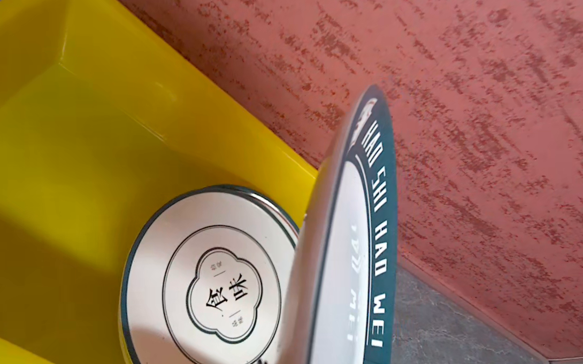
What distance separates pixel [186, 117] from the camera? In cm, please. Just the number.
34.5
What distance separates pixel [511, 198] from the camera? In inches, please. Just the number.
18.3
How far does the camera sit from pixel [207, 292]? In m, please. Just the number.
0.306
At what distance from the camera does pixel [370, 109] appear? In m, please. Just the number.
0.137
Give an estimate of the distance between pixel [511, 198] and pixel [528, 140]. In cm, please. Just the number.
9.4
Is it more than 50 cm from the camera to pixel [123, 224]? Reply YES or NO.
NO
